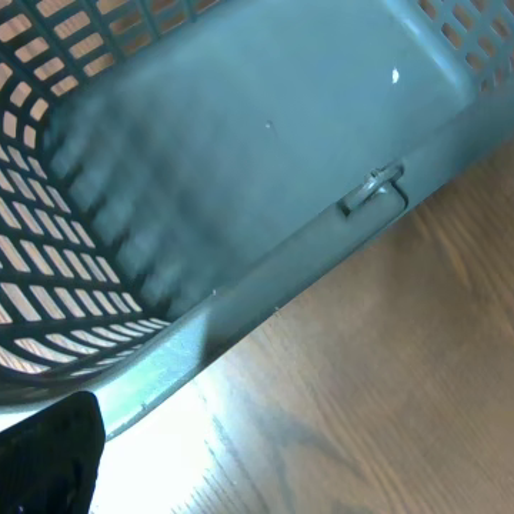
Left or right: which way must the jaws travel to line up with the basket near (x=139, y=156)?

left

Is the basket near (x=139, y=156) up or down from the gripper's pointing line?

down

